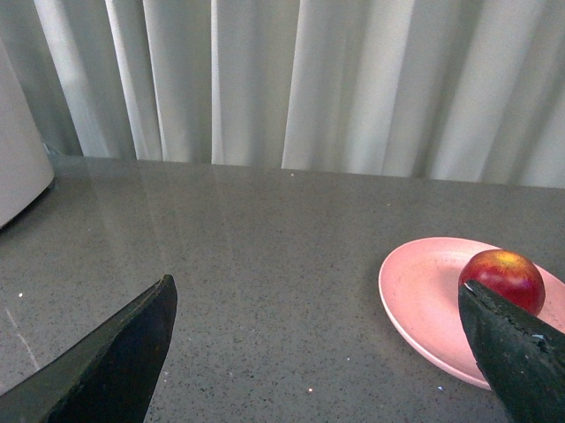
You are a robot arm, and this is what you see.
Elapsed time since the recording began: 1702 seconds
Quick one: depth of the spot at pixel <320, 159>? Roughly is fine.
It's 74 centimeters away.
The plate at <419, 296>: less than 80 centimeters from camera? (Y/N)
Y
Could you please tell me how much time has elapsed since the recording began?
1702 seconds
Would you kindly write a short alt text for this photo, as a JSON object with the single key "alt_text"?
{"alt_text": "A red apple on a pink plate on a dark speckled table, with gripper fingers in the foreground."}
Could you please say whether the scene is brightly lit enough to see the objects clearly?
Yes, clearly lit
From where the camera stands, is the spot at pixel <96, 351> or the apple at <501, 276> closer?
The spot at pixel <96, 351> is nearer.
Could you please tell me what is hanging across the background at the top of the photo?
A pale grey curtain
